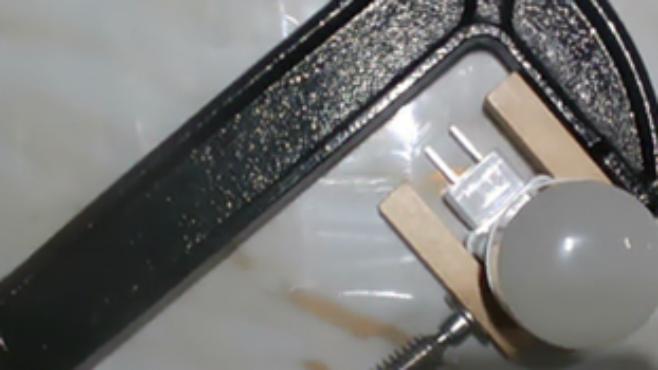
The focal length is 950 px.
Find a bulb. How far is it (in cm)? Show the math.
Location: (576, 254)
Edge pixels: (514, 320), (646, 212)
Apparent span = √((646 - 514)² + (320 - 212)²) = 171 px
True span ≈ 4.7 cm
Distance from the camera = focal length × true span / apparent span = 950 × 4.7 / 171 = 26.1 cm
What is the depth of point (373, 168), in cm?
37.2
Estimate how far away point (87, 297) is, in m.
0.362
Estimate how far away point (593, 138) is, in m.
0.354
